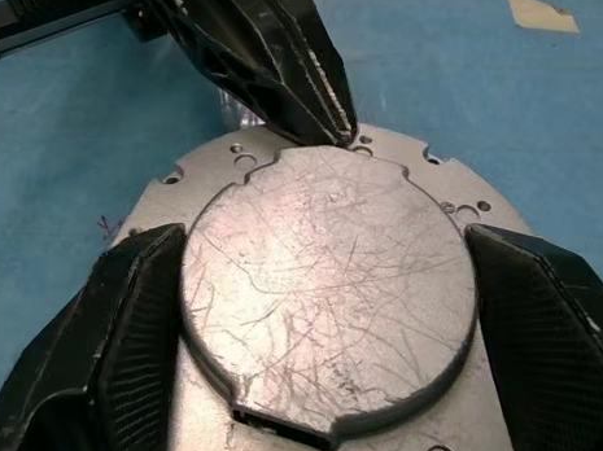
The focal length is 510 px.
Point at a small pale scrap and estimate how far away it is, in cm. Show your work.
Pixel: (534, 13)
Edge pixels: (510, 5), (579, 32)
Apparent span = sqrt((579 - 510)^2 + (32 - 5)^2) = 74 px
Real span ≈ 2.9 cm
Distance from the camera = focal length * real span / apparent span = 510 * 2.9 / 74 = 20.0 cm
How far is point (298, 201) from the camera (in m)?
0.100
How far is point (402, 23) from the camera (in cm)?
21.0
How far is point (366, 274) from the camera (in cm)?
8.9
